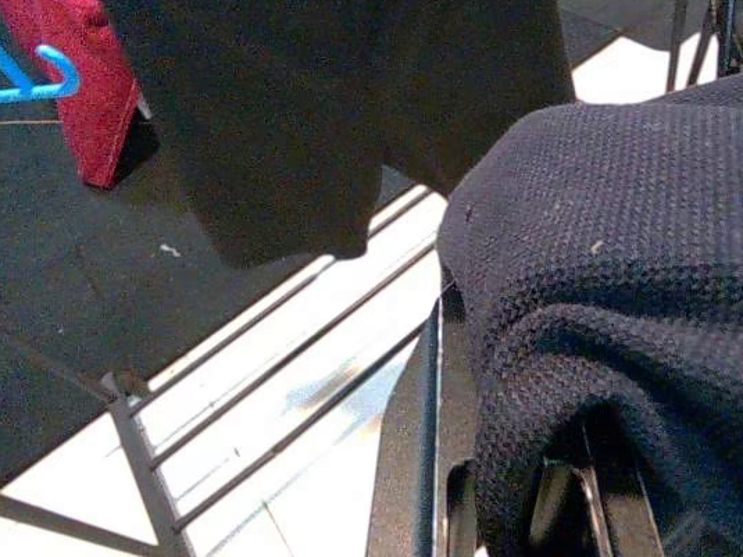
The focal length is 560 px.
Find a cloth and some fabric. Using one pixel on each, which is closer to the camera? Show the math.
Cloth: at (345, 36), depth ≈ 47.1 cm
Fabric: at (668, 261), depth ≈ 6.2 cm
Depths: 6.2 < 47.1
Closer to the camera: fabric
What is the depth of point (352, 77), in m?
0.497
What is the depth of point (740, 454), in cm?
6.1
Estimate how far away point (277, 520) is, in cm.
84.2
